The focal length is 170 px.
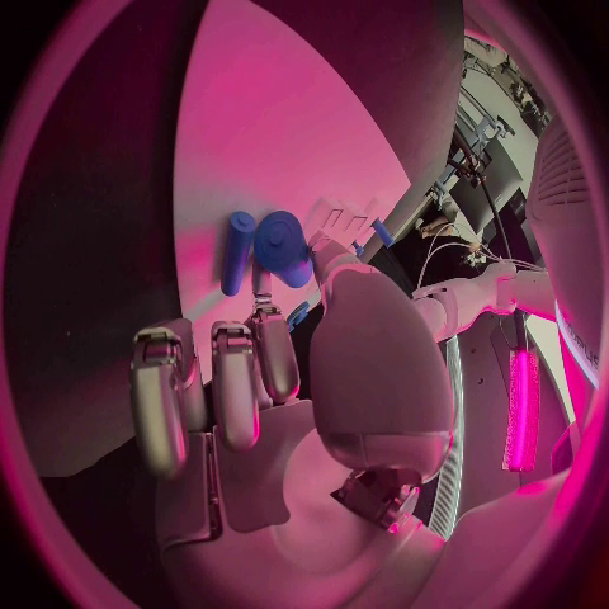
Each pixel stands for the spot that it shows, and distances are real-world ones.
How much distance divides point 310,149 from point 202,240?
0.075 m

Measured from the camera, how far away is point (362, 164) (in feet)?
0.423

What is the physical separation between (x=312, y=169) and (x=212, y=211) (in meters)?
0.068

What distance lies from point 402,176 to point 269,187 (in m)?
0.243

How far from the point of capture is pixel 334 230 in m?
0.159

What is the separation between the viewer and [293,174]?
0.094m

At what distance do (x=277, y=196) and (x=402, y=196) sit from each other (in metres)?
0.331

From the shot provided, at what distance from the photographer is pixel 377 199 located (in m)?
0.208

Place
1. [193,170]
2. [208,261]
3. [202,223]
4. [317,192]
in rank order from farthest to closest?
1. [317,192]
2. [208,261]
3. [202,223]
4. [193,170]

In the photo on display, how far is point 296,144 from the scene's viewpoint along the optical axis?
0.077 m

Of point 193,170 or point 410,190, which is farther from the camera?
point 410,190

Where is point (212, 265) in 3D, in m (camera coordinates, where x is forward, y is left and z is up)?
(0.102, 0.057, 0.020)

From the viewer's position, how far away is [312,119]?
7.1 cm

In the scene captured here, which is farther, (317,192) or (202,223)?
(317,192)

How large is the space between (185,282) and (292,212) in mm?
84

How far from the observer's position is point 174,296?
0.099m

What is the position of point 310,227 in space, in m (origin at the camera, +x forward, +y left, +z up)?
(0.147, -0.009, 0.055)

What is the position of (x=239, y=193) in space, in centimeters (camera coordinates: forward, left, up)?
(7.8, 3.1, 4.6)

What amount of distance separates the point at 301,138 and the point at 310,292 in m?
0.274

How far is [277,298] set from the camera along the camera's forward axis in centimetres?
23.0

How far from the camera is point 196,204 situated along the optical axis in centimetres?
6.5

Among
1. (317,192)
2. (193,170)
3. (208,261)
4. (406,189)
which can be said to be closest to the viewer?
(193,170)

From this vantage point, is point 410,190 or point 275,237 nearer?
point 275,237
